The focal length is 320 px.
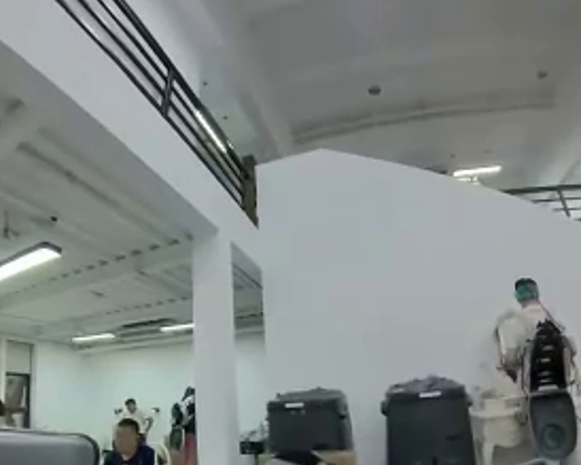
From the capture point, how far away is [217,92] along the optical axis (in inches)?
207.23

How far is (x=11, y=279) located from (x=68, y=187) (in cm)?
227.6

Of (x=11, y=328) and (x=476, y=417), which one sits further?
(x=11, y=328)

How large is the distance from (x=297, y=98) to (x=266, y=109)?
3.131 feet

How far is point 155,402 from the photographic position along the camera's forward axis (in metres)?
4.649

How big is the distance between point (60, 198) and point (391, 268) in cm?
280.0

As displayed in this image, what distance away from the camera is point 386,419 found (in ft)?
5.968

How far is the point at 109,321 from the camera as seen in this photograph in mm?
4818

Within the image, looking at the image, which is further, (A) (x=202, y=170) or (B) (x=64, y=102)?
(A) (x=202, y=170)

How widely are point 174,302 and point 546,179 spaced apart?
821.9cm

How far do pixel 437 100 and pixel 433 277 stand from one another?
14.818 ft

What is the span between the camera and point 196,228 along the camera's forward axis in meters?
2.433

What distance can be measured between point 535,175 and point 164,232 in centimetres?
801.7

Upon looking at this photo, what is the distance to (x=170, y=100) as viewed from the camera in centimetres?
245.2

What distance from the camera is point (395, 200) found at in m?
3.178

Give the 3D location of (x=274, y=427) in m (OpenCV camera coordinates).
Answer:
(-0.098, 1.298, 1.868)

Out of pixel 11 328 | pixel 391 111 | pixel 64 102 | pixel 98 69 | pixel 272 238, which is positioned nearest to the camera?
pixel 64 102

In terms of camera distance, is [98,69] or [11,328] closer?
[98,69]

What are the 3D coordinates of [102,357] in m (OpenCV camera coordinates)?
(-3.614, 2.224, 5.177)

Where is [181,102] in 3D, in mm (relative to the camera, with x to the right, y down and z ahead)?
(-905, -1136, 2701)

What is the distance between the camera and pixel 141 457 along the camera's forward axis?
1.773m

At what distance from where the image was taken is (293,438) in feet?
5.889

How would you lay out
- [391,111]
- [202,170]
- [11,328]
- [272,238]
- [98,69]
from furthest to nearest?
[391,111] > [11,328] > [272,238] > [202,170] > [98,69]
